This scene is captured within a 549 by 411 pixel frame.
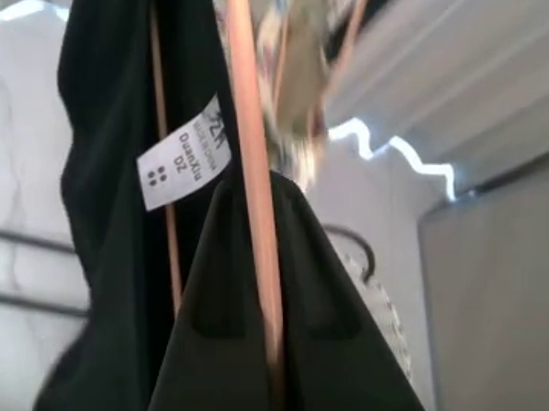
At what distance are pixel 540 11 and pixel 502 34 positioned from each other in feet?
0.296

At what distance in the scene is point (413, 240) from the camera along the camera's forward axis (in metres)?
1.669

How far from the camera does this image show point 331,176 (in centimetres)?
159.5

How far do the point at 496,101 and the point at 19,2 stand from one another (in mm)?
1335

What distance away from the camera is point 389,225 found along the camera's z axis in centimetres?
164.1

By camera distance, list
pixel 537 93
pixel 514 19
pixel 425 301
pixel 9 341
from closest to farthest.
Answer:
pixel 9 341 < pixel 514 19 < pixel 537 93 < pixel 425 301

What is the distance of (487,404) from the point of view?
134.7 cm

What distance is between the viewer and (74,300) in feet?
3.612

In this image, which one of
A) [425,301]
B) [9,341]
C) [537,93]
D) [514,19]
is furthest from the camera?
[425,301]

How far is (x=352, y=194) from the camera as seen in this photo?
5.296 feet

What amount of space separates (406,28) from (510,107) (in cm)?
41.8

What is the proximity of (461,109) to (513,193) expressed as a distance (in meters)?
0.276

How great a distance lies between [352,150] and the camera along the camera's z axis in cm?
166.7

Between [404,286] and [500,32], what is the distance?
0.768 m

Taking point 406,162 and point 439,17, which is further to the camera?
point 406,162

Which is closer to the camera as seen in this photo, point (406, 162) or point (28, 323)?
point (28, 323)

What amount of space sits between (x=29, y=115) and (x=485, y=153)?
1.341m

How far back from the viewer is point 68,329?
42.16 inches

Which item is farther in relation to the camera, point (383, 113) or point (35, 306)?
point (383, 113)

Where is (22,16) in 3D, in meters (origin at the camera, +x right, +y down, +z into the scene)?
(-0.696, -0.527, 1.277)

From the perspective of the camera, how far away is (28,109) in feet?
3.976

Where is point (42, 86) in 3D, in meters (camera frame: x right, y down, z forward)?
(-0.622, -0.321, 1.251)

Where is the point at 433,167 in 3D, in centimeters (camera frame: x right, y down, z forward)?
(54.0, -13.3, 176.9)
